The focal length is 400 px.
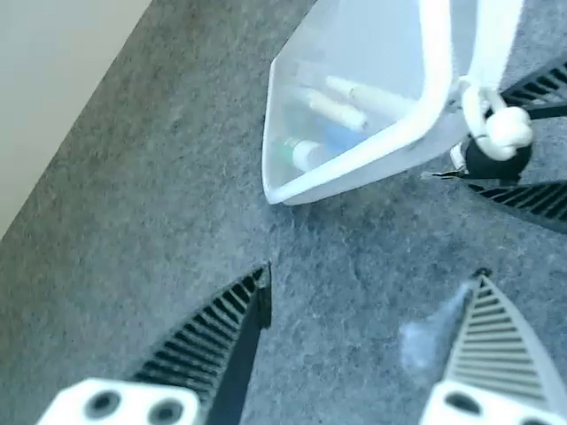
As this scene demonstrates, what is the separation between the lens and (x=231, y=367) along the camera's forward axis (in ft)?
0.30

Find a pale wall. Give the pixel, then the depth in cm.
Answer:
(53,53), 39.6 cm

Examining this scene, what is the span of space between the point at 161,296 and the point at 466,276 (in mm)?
251

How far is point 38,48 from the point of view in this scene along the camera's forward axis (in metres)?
0.38

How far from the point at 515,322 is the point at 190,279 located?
0.29 metres

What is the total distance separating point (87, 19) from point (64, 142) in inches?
5.33

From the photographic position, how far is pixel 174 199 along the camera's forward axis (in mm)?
374

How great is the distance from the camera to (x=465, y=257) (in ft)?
0.86

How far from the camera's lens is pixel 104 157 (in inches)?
16.66

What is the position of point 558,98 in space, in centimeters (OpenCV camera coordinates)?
(8.4, -3.5, 12.3)

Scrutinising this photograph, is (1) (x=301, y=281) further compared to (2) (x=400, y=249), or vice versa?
(1) (x=301, y=281)

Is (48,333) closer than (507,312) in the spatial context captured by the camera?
No

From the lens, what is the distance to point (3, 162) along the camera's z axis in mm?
412

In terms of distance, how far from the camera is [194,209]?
1.191 ft

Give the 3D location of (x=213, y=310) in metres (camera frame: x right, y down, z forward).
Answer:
(-0.019, 0.026, 0.107)

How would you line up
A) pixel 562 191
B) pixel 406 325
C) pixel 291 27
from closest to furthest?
1. pixel 562 191
2. pixel 406 325
3. pixel 291 27

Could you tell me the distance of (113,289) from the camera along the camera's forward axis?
384 millimetres

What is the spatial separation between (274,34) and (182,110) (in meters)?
0.11
